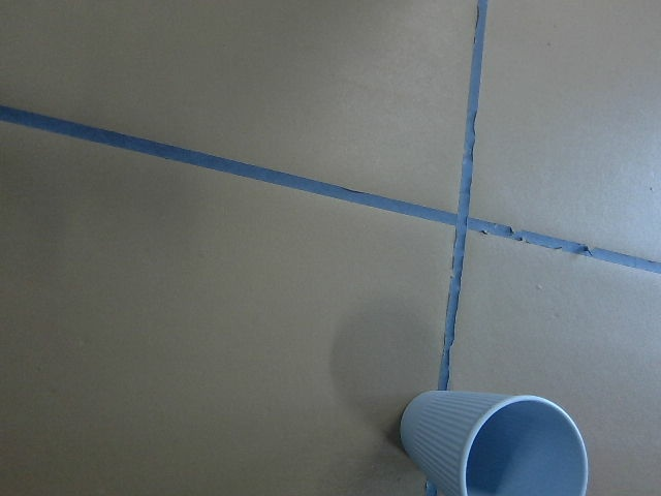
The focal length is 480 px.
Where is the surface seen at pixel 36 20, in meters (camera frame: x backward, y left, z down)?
(-0.317, 0.196, -0.153)

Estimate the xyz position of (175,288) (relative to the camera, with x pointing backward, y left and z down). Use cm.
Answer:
(-32.5, 10.5, 2.6)

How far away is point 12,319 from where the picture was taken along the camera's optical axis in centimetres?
29.5

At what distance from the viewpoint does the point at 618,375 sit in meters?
0.42

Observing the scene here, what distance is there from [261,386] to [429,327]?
136mm

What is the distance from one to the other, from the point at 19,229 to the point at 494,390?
1.184 ft

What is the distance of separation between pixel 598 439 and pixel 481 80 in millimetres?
325

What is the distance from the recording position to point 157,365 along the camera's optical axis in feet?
1.04

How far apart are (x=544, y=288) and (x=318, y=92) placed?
250 mm

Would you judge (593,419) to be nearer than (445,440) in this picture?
No

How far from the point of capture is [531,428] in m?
0.30

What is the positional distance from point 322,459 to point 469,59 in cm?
34.5

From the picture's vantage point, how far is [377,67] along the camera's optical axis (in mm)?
387

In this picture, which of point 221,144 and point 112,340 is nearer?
point 112,340

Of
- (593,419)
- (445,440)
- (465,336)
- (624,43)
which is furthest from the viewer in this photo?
(624,43)

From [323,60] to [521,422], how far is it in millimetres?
295

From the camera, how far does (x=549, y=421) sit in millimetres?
284

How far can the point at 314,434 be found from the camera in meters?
0.34

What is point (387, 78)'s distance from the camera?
0.39 m

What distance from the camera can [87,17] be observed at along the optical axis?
32.7 centimetres

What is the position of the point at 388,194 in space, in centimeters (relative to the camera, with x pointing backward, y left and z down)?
(-37.8, -4.5, -4.4)

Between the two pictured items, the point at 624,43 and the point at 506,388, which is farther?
the point at 624,43

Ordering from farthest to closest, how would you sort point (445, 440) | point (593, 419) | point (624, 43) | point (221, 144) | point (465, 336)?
point (624, 43) → point (593, 419) → point (465, 336) → point (221, 144) → point (445, 440)
